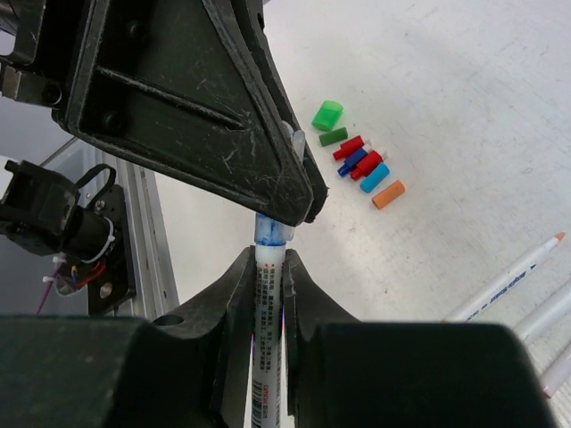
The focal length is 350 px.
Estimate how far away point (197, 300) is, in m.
0.09
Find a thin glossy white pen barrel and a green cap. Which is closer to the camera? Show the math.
Thin glossy white pen barrel: pixel (546, 316), depth ≈ 23.1 cm
Green cap: pixel (330, 111), depth ≈ 39.4 cm
Depths: 23.1 < 39.4
Closer to the camera: thin glossy white pen barrel
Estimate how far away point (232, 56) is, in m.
0.10
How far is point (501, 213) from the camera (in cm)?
27.9
